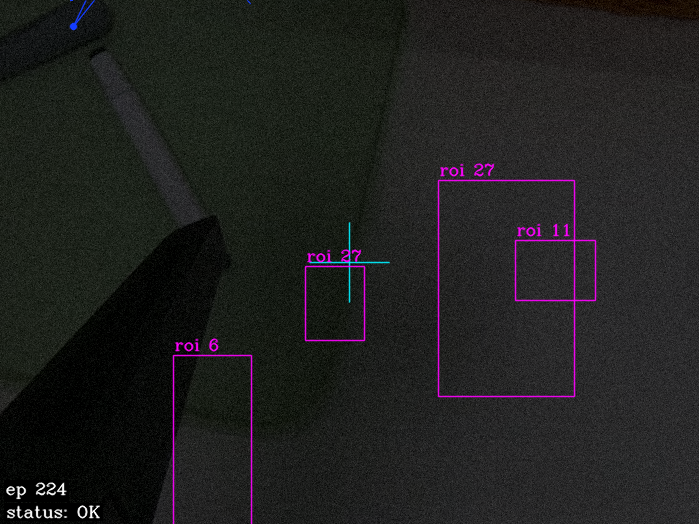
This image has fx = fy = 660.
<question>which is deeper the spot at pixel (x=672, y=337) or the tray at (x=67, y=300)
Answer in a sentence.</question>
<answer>Between the spot at pixel (x=672, y=337) and the tray at (x=67, y=300), the more distant from the lens is the tray at (x=67, y=300).</answer>
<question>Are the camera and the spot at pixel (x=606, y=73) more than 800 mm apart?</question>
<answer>No.</answer>
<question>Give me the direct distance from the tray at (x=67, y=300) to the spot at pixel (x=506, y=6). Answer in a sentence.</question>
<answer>The segment joining the tray at (x=67, y=300) and the spot at pixel (x=506, y=6) has a length of 296 mm.</answer>
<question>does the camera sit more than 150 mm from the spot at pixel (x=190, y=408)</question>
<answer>Yes.</answer>
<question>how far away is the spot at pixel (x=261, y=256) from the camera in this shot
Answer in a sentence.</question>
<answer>The scene depth at the spot at pixel (x=261, y=256) is 350 mm.</answer>
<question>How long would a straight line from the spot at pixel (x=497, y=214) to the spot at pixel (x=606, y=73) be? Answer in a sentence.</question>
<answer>Measured in 3D, the distance from the spot at pixel (x=497, y=214) to the spot at pixel (x=606, y=73) is 107 mm.</answer>
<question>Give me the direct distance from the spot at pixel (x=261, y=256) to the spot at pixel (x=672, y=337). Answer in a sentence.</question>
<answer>The spot at pixel (x=672, y=337) lies at a distance from the spot at pixel (x=261, y=256) of about 212 mm.</answer>
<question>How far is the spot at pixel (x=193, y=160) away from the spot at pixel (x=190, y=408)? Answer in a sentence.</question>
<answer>Measured point to point, the spot at pixel (x=193, y=160) and the spot at pixel (x=190, y=408) are 135 mm apart.</answer>
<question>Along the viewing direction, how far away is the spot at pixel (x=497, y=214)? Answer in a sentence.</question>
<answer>The estimated depth of the spot at pixel (x=497, y=214) from the camera is 340 mm.</answer>
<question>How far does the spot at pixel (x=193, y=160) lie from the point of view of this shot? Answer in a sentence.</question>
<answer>The spot at pixel (x=193, y=160) has a depth from the camera of 373 mm.</answer>
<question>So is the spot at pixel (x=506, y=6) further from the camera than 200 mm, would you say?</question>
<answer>Yes.</answer>
